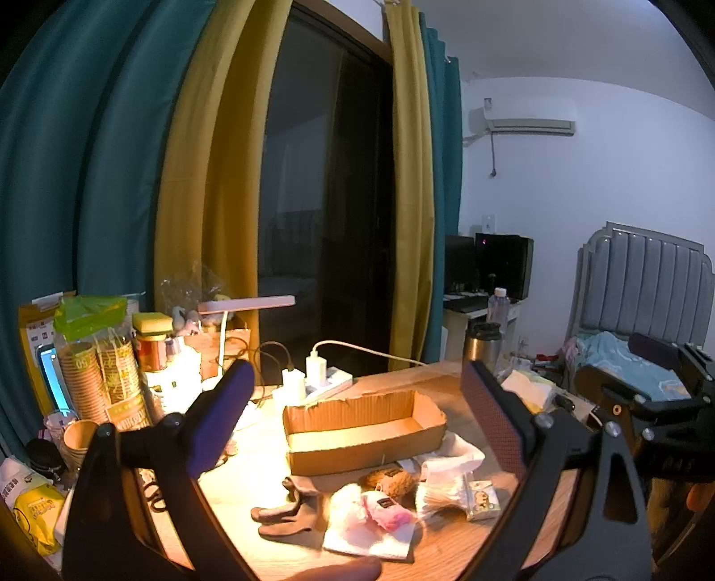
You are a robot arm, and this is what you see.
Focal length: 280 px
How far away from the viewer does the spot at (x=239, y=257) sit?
23.9 in
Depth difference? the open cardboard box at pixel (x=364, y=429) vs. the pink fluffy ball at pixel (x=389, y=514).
8.7 in
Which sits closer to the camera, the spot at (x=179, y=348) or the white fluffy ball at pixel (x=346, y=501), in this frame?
the white fluffy ball at pixel (x=346, y=501)
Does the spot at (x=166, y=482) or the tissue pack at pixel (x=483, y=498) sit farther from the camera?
the tissue pack at pixel (x=483, y=498)
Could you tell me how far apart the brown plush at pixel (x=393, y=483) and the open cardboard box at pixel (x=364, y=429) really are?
6.9 in
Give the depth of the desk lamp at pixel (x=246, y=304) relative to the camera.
14.0 in
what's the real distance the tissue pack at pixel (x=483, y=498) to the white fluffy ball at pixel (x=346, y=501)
7.4 in
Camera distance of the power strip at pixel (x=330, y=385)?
23.5 in
